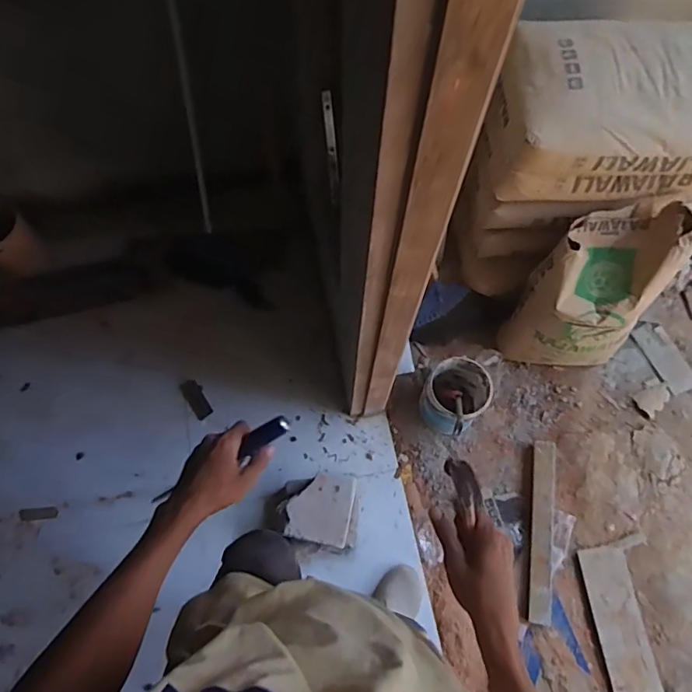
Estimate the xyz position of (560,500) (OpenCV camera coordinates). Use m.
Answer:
(0.622, 0.447, 1.505)

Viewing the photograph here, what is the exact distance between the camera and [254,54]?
1.363m

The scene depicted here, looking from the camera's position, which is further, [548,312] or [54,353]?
[54,353]

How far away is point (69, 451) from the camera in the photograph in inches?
60.15

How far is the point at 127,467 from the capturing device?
155.3 cm

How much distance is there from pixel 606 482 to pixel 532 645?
1.603 feet

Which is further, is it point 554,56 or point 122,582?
point 554,56

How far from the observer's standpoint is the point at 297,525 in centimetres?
131.8

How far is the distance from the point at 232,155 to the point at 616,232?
1076 mm

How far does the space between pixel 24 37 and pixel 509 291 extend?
1431 millimetres

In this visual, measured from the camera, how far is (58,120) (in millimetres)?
1422

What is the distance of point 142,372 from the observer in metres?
1.614

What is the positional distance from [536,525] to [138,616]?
4.034 feet

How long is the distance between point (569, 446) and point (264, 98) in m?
1.329

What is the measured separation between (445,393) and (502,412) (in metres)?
0.215

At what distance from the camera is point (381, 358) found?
1.114 meters

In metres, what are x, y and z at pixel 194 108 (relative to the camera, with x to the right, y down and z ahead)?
(-0.414, -0.650, 1.423)

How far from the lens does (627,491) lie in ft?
4.865

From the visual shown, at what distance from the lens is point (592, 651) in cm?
137.1

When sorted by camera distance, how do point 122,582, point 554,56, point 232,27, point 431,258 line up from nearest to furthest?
1. point 122,582
2. point 431,258
3. point 554,56
4. point 232,27

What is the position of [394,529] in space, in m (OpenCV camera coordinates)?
(0.138, 0.521, 1.474)

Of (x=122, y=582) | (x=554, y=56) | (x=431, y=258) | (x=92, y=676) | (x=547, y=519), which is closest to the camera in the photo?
(x=92, y=676)

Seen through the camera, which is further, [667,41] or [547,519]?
[547,519]
